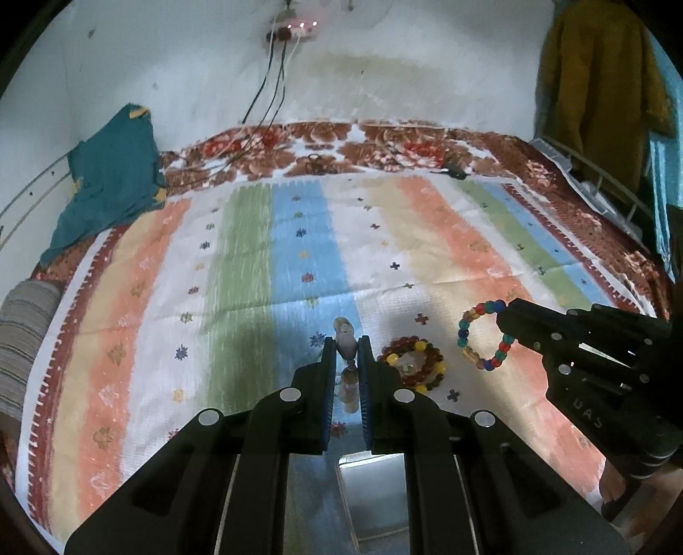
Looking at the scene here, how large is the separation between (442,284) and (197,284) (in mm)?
396

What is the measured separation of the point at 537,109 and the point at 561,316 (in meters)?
1.38

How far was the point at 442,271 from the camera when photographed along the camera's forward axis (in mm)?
419

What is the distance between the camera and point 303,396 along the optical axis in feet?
0.25

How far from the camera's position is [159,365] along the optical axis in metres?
0.27

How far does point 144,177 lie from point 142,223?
222 millimetres

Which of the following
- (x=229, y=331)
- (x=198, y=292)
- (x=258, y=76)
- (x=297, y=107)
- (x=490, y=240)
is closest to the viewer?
(x=229, y=331)

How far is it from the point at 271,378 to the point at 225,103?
908mm

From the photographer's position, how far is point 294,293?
1.251ft

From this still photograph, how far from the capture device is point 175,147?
74.3cm

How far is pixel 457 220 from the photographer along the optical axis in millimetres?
543

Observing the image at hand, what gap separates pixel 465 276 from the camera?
415 mm

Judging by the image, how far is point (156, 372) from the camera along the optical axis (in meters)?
0.27

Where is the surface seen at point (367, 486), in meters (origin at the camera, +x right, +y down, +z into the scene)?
(0.021, 0.202, 0.200)

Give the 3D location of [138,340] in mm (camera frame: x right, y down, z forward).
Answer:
(-310, 87, 294)

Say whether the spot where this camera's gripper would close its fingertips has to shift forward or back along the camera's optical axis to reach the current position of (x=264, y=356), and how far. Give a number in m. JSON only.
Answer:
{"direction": "forward", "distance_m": 0.176}

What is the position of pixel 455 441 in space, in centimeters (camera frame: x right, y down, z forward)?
(3.2, 4.7, 6.2)

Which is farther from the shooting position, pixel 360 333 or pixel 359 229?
pixel 359 229

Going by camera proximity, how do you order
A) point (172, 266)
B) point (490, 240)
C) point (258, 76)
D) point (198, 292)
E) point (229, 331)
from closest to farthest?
point (229, 331) < point (198, 292) < point (172, 266) < point (490, 240) < point (258, 76)

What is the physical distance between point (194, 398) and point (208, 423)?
26.0cm

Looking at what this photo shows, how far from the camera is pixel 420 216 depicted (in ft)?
1.78

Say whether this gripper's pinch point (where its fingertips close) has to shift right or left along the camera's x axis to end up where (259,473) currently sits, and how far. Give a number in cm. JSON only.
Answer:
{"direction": "left", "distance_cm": 1.9}

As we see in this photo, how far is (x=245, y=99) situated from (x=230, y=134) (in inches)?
5.55

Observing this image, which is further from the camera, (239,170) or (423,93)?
(423,93)

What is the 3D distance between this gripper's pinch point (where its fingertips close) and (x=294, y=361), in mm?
197

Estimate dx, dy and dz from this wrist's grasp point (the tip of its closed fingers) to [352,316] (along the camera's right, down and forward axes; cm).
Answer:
(0.8, 1.2, 22.1)

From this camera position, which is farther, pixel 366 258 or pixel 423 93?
pixel 423 93
